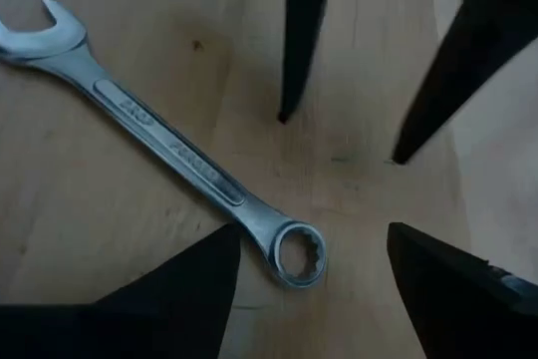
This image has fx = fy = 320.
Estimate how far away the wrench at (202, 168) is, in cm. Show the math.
True span ~ 12.7 cm
Edge pixels: (30, 32), (325, 265)
Apparent span = sqrt((325 - 30)**2 + (265 - 32)**2) = 376 px
Depth = focal length * true span / apparent span = 320 * 12.7 / 376 = 10.8 cm
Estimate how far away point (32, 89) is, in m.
0.102
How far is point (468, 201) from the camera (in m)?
0.165
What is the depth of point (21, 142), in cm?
9.5
